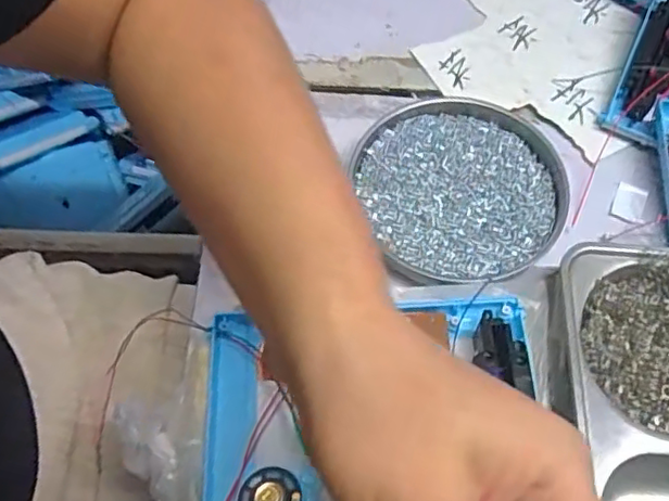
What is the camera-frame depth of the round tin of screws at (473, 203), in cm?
41.9
